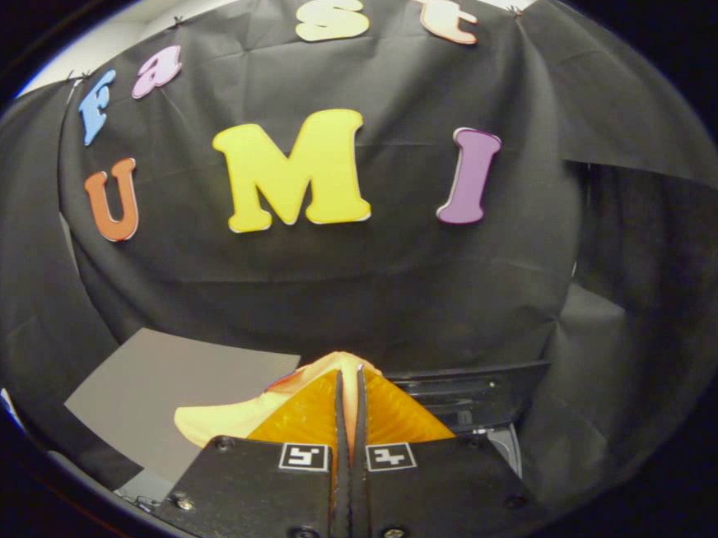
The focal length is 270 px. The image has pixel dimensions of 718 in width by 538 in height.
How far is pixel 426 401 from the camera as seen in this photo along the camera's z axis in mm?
349

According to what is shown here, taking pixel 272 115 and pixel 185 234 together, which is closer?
pixel 272 115

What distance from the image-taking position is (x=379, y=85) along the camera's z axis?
46.8cm

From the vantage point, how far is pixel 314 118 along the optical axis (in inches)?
19.63

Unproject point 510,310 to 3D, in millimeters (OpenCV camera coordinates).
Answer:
(451, 142, 686)

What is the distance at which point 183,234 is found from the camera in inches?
24.93

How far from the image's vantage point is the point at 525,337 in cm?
67.6

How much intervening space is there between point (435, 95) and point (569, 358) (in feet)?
2.899

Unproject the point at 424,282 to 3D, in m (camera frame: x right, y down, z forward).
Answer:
(0.188, 0.045, 0.745)

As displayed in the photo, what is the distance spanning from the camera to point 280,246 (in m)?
0.663

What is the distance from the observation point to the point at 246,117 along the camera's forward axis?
0.489m

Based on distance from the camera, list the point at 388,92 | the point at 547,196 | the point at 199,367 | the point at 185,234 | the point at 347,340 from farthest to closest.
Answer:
the point at 347,340 → the point at 185,234 → the point at 547,196 → the point at 388,92 → the point at 199,367

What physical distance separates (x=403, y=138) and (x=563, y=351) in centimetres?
79.0

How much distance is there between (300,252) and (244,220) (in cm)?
17.5

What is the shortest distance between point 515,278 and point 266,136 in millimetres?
775

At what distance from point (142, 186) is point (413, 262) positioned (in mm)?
855

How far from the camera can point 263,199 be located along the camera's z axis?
592 millimetres

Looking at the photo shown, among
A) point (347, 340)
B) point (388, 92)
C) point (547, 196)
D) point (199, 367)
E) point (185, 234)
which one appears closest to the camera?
point (199, 367)

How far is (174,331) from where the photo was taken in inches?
31.24

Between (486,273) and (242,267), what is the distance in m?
0.696

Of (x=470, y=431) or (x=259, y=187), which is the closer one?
(x=470, y=431)

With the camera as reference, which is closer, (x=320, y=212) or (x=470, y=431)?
(x=470, y=431)

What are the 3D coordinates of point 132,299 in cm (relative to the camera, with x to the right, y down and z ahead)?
(-86.5, 13.9, 72.3)
